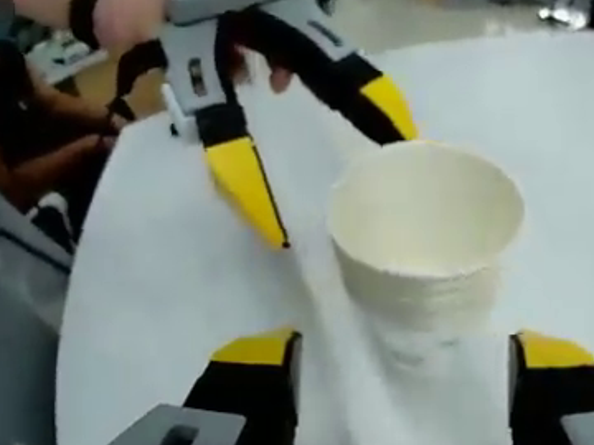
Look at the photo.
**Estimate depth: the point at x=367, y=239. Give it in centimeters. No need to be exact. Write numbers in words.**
Twelve centimetres.

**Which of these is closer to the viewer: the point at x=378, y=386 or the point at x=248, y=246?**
The point at x=378, y=386.

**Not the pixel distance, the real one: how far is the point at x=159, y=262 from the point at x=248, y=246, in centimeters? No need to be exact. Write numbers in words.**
Nine centimetres.

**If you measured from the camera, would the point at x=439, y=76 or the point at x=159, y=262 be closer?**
The point at x=159, y=262.

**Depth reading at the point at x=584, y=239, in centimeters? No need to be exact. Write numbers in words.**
Twenty centimetres.

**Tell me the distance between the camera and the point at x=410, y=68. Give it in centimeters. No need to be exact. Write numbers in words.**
Forty-nine centimetres.

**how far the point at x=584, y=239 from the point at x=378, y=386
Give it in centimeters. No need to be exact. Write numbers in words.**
Nineteen centimetres.

